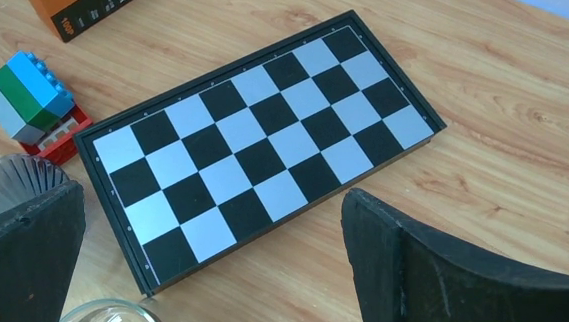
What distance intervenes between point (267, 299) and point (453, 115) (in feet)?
0.903

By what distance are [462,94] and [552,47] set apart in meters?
0.138

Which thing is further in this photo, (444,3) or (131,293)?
(444,3)

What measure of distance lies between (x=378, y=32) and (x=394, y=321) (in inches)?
17.72

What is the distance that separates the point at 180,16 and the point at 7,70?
0.196m

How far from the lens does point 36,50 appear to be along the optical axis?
0.436 meters

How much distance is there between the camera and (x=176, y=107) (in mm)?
395

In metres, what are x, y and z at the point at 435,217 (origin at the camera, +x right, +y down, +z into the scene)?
(0.143, 0.054, 0.435)

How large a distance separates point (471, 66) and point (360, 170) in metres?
0.211

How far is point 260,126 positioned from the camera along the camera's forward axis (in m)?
0.401

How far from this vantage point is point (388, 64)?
17.62 inches

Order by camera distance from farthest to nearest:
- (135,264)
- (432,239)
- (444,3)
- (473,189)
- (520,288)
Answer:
(444,3), (473,189), (135,264), (432,239), (520,288)

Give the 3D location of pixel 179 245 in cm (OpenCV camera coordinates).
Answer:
(-8.8, 7.0, 35.1)

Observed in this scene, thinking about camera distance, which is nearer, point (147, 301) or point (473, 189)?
point (147, 301)

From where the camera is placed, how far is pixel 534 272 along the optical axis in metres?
0.082

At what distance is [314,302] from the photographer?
389 millimetres

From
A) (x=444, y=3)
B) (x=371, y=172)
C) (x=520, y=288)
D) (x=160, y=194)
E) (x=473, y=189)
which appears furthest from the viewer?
(x=444, y=3)

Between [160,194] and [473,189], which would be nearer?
[160,194]

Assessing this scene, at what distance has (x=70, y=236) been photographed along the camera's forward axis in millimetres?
128

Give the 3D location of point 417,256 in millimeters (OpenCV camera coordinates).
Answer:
(27, 19, 93)

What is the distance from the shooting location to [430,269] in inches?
3.43

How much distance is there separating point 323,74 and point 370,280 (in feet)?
1.088

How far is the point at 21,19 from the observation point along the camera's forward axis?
447 mm
